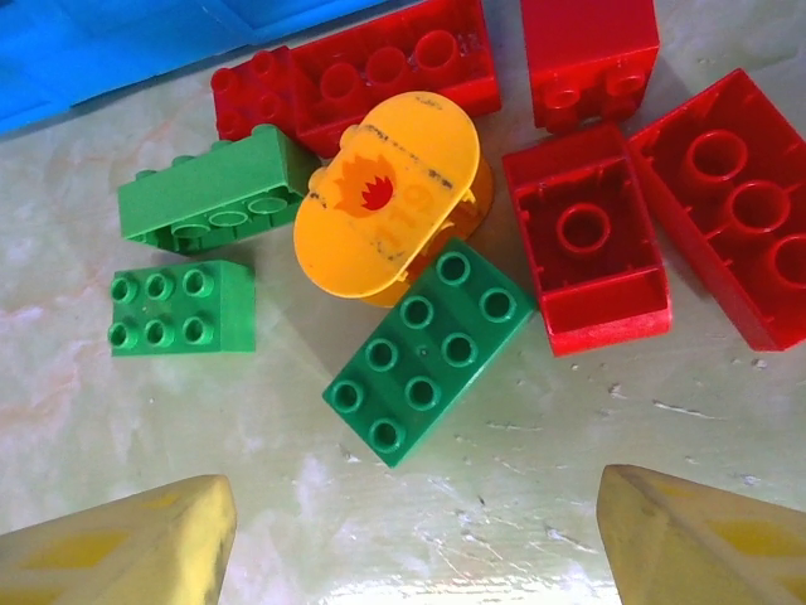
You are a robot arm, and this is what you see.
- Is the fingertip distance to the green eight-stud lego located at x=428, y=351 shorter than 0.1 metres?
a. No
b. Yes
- b
